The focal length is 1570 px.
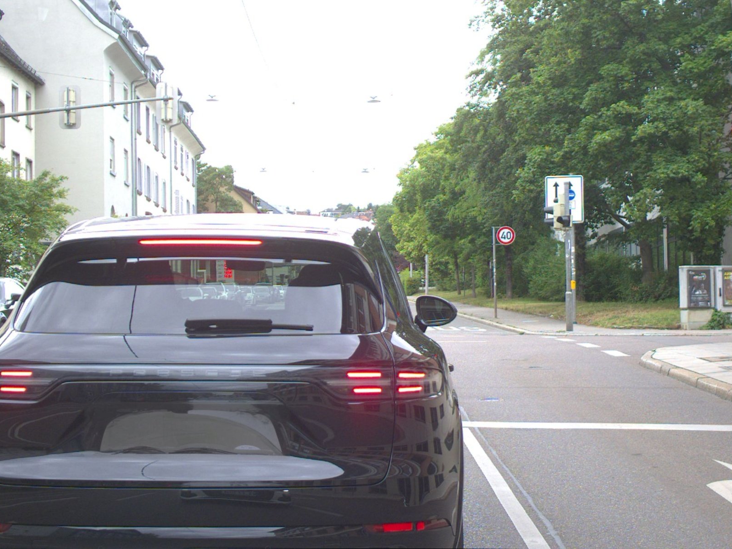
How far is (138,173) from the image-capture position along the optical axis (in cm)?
7393

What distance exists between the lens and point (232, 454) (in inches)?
209

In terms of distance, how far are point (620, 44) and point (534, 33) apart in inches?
452

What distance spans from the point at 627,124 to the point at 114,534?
37.5 meters

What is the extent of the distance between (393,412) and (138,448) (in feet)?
2.90

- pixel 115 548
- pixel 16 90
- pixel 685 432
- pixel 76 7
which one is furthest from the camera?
pixel 76 7

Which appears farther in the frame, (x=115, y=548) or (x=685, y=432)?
(x=685, y=432)

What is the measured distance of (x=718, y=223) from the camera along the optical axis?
132 ft

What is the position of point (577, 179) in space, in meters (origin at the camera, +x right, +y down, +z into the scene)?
(5.63, -2.51, 41.66)

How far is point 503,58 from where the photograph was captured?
63.1 metres

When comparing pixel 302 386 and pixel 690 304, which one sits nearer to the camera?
pixel 302 386

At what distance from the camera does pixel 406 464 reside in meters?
5.38

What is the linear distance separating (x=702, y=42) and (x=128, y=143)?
35.7 metres

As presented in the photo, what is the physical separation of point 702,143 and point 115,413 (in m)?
39.5

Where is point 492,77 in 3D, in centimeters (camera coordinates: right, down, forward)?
(427, -664, 5303)

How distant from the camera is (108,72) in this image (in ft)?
225

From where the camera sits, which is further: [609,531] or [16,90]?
[16,90]

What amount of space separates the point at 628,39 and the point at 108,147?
3213 centimetres

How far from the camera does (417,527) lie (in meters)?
5.39

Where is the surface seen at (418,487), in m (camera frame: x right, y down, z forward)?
(0.18, 0.71, 5.30)

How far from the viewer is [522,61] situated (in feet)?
167

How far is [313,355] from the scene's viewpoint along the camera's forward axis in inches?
214

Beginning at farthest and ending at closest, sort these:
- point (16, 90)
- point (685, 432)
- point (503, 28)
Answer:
point (16, 90), point (503, 28), point (685, 432)
